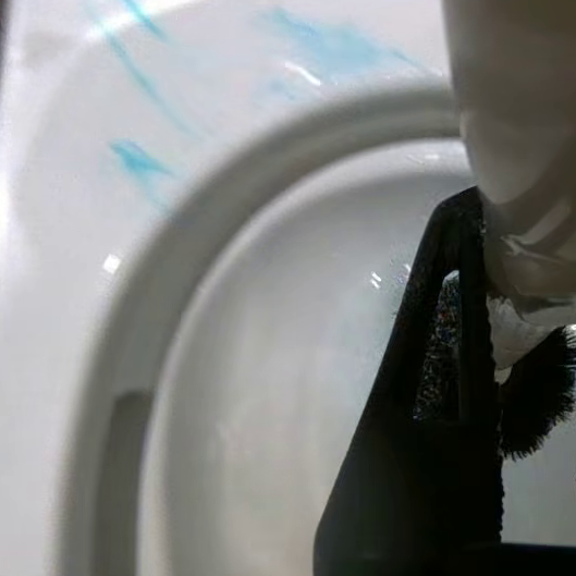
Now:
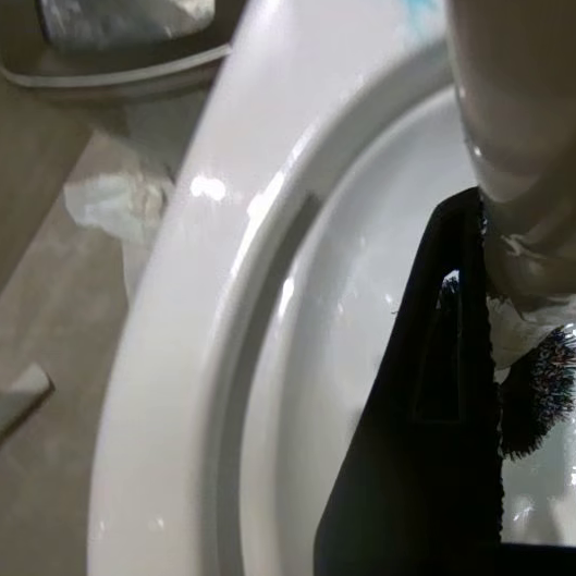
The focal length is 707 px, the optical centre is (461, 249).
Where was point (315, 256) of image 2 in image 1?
[161, 451]
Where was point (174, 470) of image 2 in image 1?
out of view
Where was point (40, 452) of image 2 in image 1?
out of view
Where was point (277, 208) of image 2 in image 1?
[70, 438]
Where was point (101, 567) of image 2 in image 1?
out of view
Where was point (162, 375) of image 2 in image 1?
out of view
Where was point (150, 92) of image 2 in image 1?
out of view
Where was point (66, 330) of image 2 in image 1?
hidden
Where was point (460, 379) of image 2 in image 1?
on the gripper
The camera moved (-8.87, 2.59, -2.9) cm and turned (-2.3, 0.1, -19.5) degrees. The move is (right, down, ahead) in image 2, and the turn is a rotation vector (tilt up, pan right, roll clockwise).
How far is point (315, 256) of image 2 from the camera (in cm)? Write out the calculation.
Same point in image 1: (161, 451)
Lens distortion: small
Without the rotation = (161, 451) rotated by (2.3, -0.1, 19.5) degrees = (117, 311)
Shift in x = 117 - 315 = -198 px
Pixels from centre = 117 - 461 = -344 px
Depth = (focal length * move right - pixels from centre * move ahead) / shift = (707 * (-8.87) - (-344) * (-2.9)) / (-198) = (-6271.09 - 997.6) / (-198) = -7268.69 / (-198) = 36.7 cm
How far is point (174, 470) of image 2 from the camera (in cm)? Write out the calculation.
Same point in image 1: out of view, so can't triangulate
Depth: about 28.5 cm
